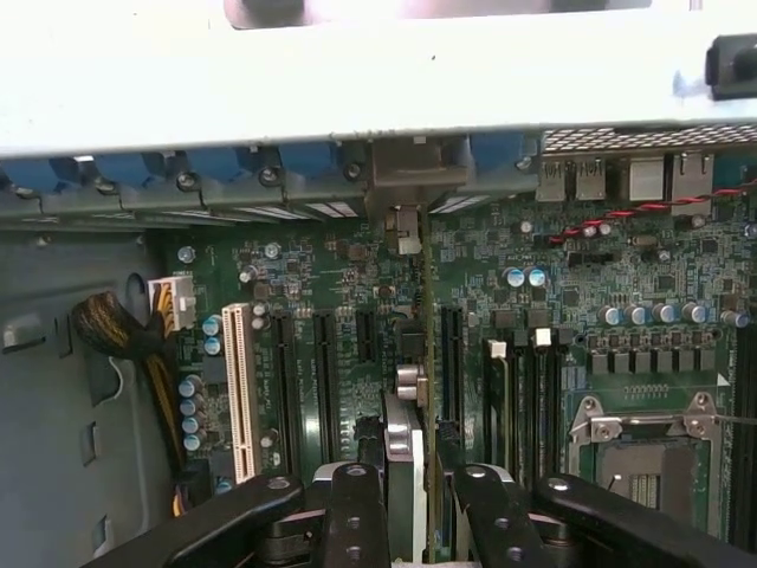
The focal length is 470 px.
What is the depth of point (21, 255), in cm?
14.3
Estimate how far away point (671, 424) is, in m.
0.227
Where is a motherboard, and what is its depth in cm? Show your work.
Position in the image: (584, 348)
Edges: (180, 364), (736, 364)
Size in the image = 736 − 180 = 556 px
True size ≈ 27.3 cm
Depth = focal length × true size ÷ size in the image = 470 × 27.3 ÷ 556 = 23.1 cm
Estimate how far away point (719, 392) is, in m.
0.228
